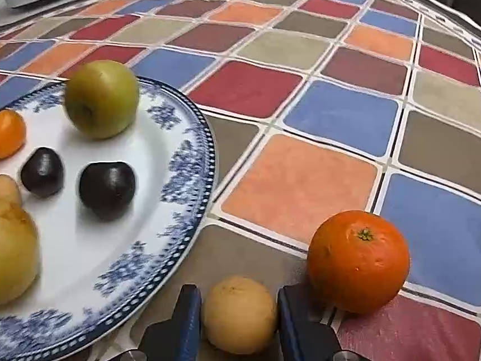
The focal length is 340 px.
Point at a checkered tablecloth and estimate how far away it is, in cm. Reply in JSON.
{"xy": [433, 220], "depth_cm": 15.9}
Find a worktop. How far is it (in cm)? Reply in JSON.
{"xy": [439, 142], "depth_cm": 19.8}
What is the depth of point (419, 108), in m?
0.222
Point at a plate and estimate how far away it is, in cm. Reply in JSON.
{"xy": [182, 142], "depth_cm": 18.5}
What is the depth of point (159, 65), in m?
0.266
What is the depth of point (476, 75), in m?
0.265
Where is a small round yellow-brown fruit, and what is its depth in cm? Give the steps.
Position in the image: (240, 314)
Endpoints: (239, 275), (239, 355)
Size in pixels = 355 - 275 = 80 px
Physical size ≈ 2.8 cm
Depth = focal length * physical size / size in pixels = 340 * 2.8 / 80 = 11.9 cm
